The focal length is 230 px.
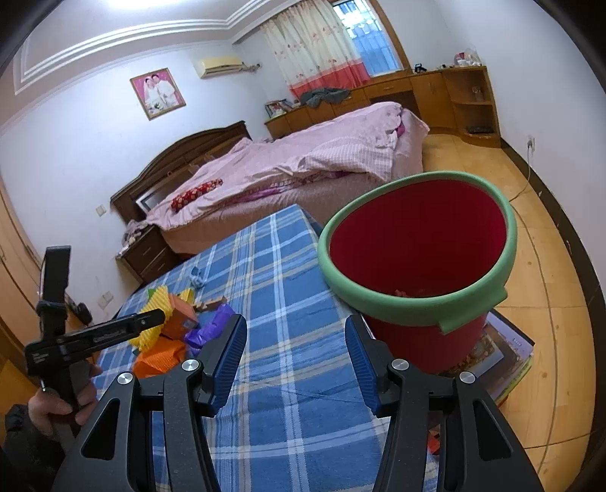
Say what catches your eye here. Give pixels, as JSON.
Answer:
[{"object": "cable", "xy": [529, 179]}, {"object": "wooden floor", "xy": [548, 302]}]

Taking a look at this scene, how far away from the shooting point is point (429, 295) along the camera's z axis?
1.309 feet

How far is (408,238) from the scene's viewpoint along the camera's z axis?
364 mm

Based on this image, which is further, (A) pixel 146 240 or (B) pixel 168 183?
(B) pixel 168 183

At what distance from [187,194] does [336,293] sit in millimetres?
1701

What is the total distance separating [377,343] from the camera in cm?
9.0

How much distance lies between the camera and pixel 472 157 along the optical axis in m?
1.459

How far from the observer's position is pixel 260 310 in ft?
0.916

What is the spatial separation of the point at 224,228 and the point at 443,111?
8.606 ft

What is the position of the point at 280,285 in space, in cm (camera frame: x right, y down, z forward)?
(-2.3, 3.4, 30.1)

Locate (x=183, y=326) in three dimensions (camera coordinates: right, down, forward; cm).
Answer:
(-15.7, 9.2, 28.4)

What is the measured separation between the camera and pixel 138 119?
1.733 m

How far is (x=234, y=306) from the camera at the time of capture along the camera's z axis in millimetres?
308

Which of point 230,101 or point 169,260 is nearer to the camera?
point 169,260

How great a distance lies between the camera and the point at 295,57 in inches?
99.30

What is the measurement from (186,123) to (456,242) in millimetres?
2956

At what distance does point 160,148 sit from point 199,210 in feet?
4.578

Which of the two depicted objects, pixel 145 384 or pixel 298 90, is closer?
pixel 145 384
